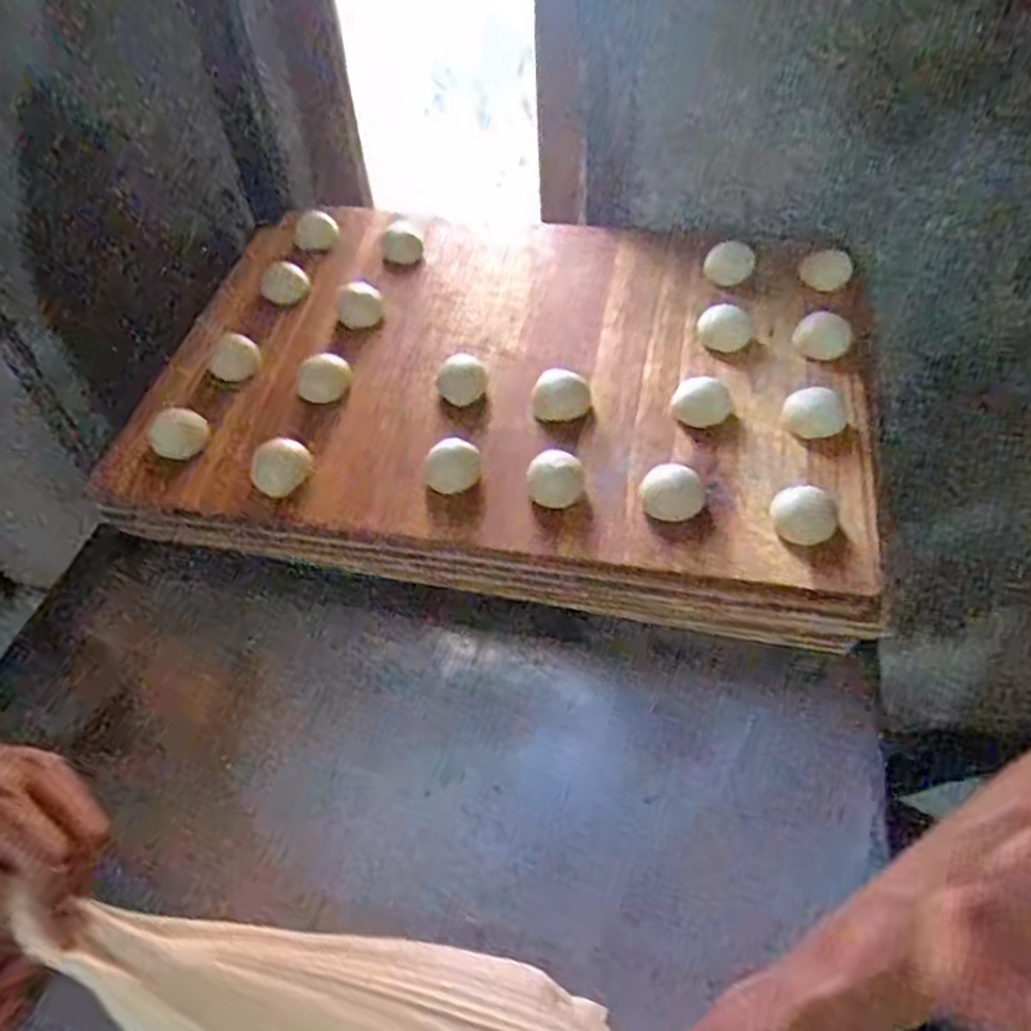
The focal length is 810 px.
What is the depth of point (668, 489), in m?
0.572
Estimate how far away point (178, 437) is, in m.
0.644
